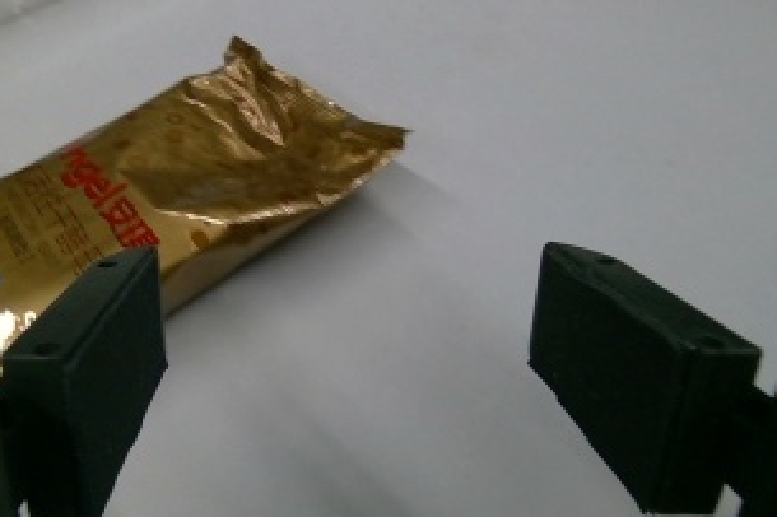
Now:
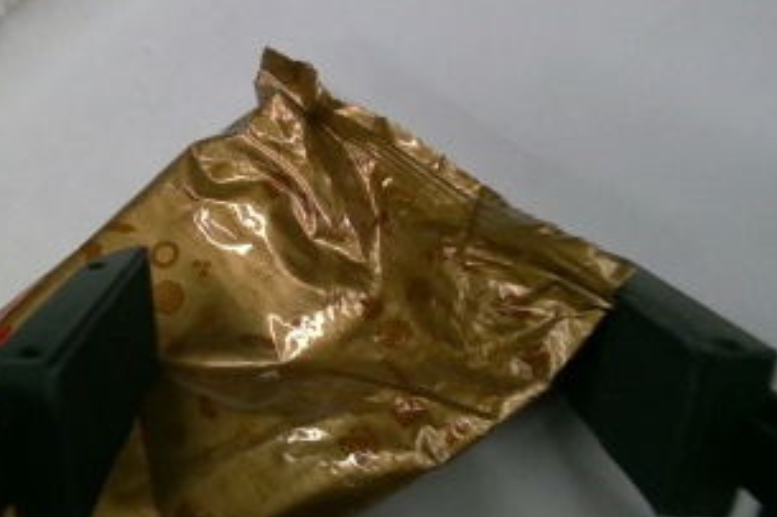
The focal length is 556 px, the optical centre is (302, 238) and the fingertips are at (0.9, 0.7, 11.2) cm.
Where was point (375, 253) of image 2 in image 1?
[289, 141]
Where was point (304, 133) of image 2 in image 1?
[253, 81]
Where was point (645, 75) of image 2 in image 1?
[427, 88]
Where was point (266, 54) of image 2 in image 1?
[233, 40]
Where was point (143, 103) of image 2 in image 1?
[135, 75]
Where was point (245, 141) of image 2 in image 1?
[221, 78]
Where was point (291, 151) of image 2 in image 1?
[247, 86]
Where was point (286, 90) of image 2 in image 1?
[244, 58]
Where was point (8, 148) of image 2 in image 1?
[28, 93]
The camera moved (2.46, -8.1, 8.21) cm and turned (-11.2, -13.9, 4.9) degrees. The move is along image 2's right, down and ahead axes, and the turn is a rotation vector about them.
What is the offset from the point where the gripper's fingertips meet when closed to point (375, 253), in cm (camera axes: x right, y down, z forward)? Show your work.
Same point in image 1: (289, 141)
Lens distortion: small
Corrected for the turn = (289, 141) rotated by (11.2, 13.9, -4.9) degrees = (415, 15)
Disparity in y = 15 - 253 = -238 px
Pixels from centre = 15 - 238 = -223 px
Depth = (focal length × move down - pixels from centre × move ahead) / disparity = (556 × (-8.1) - (-223) × 8.21) / (-238) = (-4503.6 - (-1830.83)) / (-238) = -2672.77 / (-238) = 11.2 cm
Right of the camera = (x - centre x) × depth / focal length = (375 - 302) × 11.2 / 556 = 1.5 cm
Down from the camera = (y - centre y) × depth / focal length = (253 - 238) × 11.2 / 556 = 0.3 cm
From the fingertips = (right, down, depth) - fingertips = (1.5, 0.3, 11.2) - (0.9, 0.7, 11.2) = (0.6, -0.4, 0.0) cm
Would closing now pinch that exact spot? yes
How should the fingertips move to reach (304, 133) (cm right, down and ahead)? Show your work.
Same point in image 1: (253, 81)
Lens distortion: small
Corrected for the turn = (253, 81) rotated by (11.2, 13.9, -4.9) degrees = (371, -47)
Disparity in y = -47 - 133 = -180 px
Pixels from centre = -47 - 238 = -285 px
Depth = (focal length × move down - pixels from centre × move ahead) / disparity = (556 × (-8.1) - (-285) × 8.21) / (-180) = (-4503.6 - (-2339.85)) / (-180) = -2163.75 / (-180) = 12.0 cm
Right of the camera = (x - centre x) × depth / focal length = (304 - 302) × 12.0 / 556 = 0.0 cm
Down from the camera = (y - centre y) × depth / focal length = (133 - 238) × 12.0 / 556 = -2.3 cm
From the fingertips = (right, down, depth) - fingertips = (0.0, -2.3, 12.0) - (0.9, 0.7, 11.2) = (-0.9, -3.0, 0.8) cm
Would closing now pinch that exact spot? no
